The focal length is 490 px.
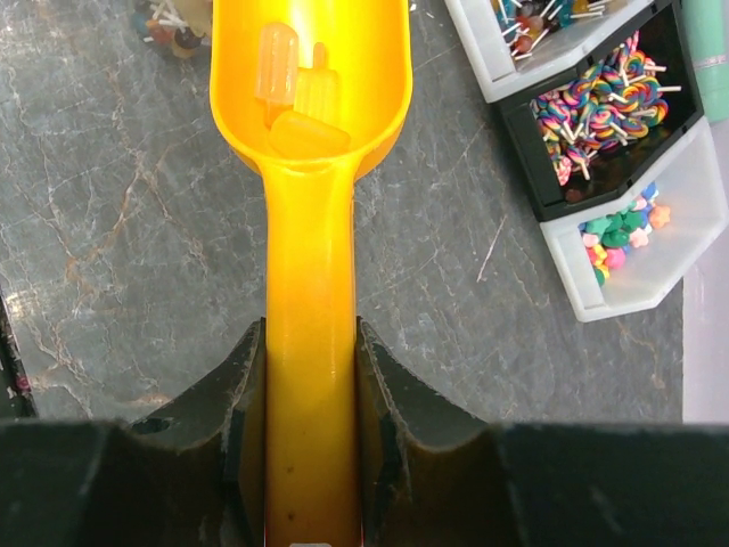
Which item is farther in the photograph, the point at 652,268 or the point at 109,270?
the point at 652,268

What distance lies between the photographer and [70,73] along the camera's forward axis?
0.916ft

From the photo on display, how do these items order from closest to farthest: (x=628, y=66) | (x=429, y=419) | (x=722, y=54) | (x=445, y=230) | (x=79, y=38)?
(x=429, y=419) → (x=79, y=38) → (x=445, y=230) → (x=628, y=66) → (x=722, y=54)

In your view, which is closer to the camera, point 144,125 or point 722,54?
point 144,125

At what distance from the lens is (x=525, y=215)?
49.1 cm

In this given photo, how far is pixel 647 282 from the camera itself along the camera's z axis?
502mm

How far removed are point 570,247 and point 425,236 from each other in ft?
0.466

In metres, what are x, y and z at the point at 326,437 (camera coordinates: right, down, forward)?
(-0.009, 0.037, 0.112)

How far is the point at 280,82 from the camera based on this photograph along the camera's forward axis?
0.497 ft

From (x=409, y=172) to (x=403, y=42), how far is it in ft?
0.891

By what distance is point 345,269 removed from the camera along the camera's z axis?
12.5cm

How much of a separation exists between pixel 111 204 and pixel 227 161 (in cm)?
8.2

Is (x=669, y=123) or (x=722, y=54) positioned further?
(x=722, y=54)

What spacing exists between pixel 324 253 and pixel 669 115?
488 mm

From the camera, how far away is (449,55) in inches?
16.59

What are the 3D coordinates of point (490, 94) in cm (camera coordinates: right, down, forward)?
(10.1, -14.6, 41.0)

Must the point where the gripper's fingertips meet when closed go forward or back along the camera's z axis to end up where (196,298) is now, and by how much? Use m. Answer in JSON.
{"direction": "forward", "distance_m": 0.187}

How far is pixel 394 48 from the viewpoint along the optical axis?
148mm

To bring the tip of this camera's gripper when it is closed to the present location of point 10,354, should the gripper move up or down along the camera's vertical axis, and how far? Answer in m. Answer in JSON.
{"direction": "down", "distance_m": 0.033}

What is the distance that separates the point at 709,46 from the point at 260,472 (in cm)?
66.6

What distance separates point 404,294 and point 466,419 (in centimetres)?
34.9

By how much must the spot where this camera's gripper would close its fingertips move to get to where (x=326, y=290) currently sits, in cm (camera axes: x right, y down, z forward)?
(0.6, -1.3, -2.8)

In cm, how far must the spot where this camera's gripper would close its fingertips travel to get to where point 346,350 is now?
3.1

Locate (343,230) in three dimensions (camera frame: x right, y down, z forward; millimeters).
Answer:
(-6, -11, 128)

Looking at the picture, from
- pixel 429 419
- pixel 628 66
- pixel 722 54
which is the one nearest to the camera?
pixel 429 419

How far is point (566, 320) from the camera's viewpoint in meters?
0.544

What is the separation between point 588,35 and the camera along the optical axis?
39.6 cm
